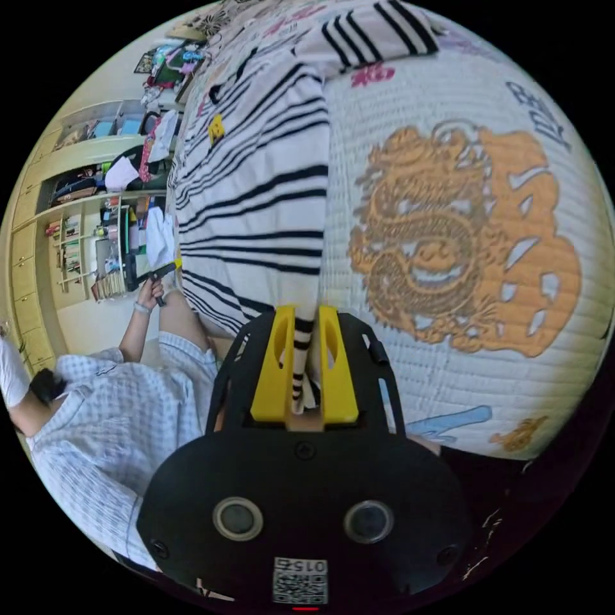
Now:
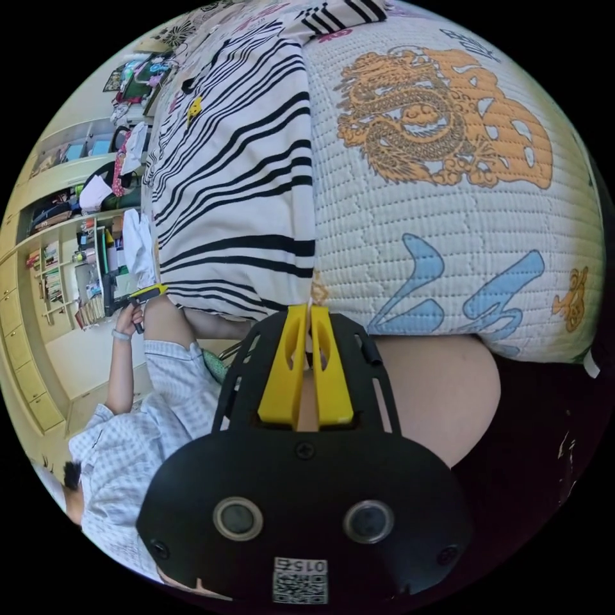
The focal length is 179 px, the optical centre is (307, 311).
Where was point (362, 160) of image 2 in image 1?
[362, 291]
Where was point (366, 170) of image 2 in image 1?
[363, 302]
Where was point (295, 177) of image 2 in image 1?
moved
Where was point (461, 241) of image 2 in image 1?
[418, 388]
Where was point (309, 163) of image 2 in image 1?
[317, 270]
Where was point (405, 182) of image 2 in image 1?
[391, 327]
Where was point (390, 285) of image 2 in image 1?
hidden
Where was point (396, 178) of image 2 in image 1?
[385, 321]
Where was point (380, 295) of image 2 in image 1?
hidden
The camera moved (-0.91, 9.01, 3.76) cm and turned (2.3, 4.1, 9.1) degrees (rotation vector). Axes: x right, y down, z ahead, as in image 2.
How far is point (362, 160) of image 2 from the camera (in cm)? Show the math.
Match in image 1: (362, 291)
Lens distortion: too large to triangulate
Estimated depth ~ 9.7 cm
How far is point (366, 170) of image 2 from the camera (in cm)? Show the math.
Match in image 1: (363, 302)
Lens distortion: too large to triangulate
Estimated depth ~ 9.8 cm
